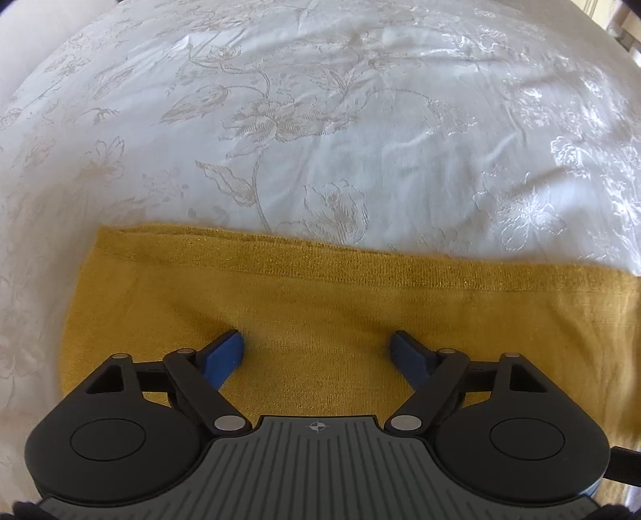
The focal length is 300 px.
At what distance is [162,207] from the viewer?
0.558 ft

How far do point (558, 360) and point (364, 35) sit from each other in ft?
1.131

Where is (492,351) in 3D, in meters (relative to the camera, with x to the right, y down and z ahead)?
(0.090, 0.043, 0.129)

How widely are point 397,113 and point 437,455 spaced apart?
0.689 ft

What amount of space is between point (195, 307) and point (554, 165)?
276 millimetres

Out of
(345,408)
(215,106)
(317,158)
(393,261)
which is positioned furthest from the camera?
(215,106)

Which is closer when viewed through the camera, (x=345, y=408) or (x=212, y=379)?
(x=212, y=379)

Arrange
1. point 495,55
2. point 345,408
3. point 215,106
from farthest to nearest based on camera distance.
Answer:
point 495,55, point 215,106, point 345,408

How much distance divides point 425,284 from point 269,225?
0.089 m

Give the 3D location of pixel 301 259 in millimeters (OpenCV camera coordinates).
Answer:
(-8, -4, 154)

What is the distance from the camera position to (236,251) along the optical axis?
157 mm

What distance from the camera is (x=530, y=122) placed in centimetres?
19.2

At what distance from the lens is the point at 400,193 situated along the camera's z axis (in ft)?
0.545

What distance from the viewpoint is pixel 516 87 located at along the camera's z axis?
0.216 m

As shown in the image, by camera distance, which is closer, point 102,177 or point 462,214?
point 462,214

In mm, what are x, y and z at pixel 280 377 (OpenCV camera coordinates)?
(-16, 50, 131)

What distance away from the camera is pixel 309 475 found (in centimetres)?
4.4

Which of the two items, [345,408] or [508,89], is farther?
[508,89]

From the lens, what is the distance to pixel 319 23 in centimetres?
27.0

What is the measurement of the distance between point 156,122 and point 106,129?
0.217ft

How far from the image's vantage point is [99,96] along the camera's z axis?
243 mm

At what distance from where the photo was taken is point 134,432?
5.0cm

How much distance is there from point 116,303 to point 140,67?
0.304 m
